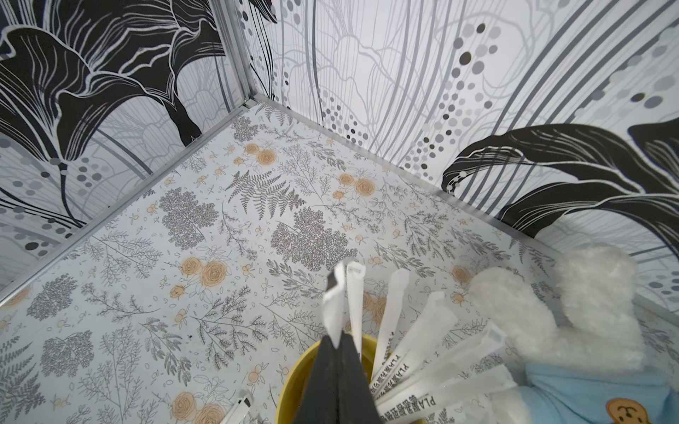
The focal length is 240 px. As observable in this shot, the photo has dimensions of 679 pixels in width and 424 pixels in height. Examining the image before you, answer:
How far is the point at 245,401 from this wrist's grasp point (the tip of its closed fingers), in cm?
29.2

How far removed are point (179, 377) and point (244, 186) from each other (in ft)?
0.968

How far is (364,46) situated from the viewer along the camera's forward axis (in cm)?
39.6

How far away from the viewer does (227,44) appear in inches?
20.85

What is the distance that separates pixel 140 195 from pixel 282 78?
1.212ft

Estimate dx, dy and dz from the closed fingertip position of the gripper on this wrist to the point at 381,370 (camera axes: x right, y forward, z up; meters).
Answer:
(0.035, 0.092, -0.066)

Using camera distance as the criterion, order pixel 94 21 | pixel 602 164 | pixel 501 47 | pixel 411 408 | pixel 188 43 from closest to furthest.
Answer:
pixel 411 408 → pixel 501 47 → pixel 602 164 → pixel 94 21 → pixel 188 43

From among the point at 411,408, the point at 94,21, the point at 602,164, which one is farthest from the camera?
the point at 94,21

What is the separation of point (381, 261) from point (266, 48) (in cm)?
48.2

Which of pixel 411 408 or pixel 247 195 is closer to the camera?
pixel 411 408

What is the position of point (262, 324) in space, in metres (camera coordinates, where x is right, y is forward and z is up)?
(-0.108, 0.349, -0.155)

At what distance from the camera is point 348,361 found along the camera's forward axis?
77mm

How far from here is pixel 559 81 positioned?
291 mm

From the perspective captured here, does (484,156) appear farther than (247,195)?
No

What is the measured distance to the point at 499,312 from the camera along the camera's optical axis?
31.5 cm

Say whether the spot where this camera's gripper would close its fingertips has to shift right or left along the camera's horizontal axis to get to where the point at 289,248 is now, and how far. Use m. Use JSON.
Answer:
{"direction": "left", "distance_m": 0.080}

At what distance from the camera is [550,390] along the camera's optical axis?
279mm

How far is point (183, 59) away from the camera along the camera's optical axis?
0.476 meters

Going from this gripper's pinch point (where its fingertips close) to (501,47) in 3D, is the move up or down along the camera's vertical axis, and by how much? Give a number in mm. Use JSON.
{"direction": "up", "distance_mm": 245}

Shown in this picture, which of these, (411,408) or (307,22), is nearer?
(411,408)

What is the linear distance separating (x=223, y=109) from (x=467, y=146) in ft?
1.865

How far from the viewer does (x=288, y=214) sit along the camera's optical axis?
1.438 ft

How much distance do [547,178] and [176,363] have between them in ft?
1.972

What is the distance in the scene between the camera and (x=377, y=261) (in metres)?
0.401

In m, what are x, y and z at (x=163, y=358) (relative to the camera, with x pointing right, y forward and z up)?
(-0.237, 0.325, -0.188)

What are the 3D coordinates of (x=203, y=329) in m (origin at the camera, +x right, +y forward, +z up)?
(-0.193, 0.344, -0.159)

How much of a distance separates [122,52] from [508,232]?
0.735 m
